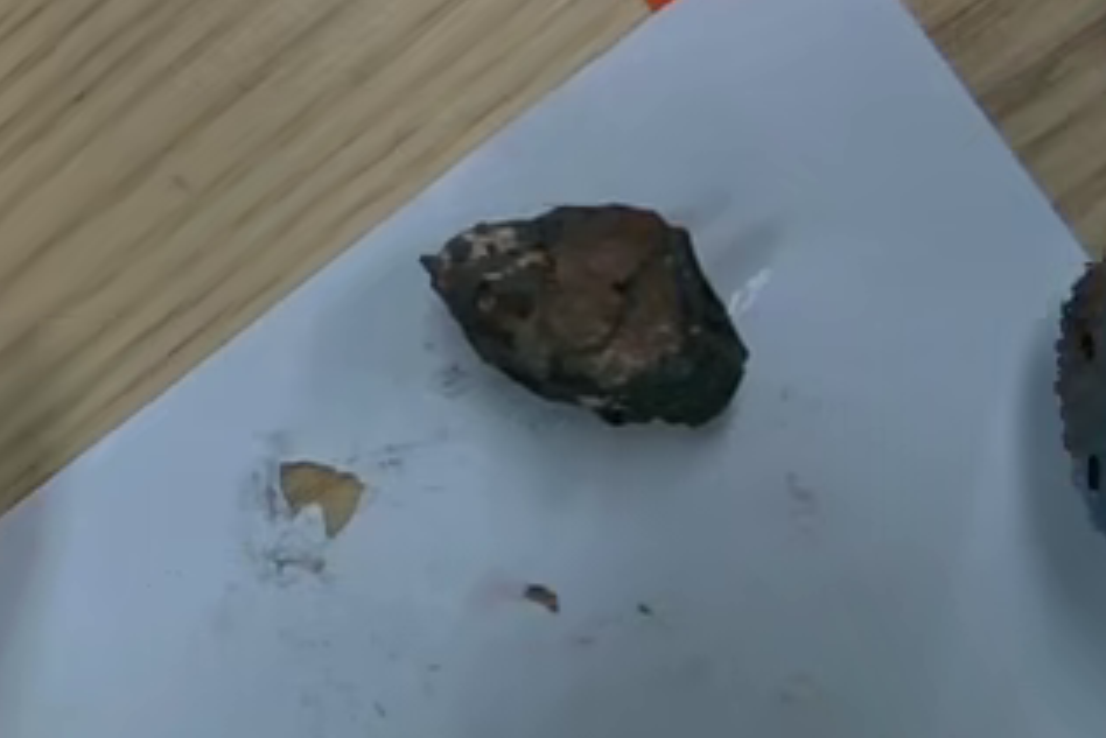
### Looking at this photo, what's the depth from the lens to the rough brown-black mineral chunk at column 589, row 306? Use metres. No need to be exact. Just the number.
0.11

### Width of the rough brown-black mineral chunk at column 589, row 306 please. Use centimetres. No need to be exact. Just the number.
2

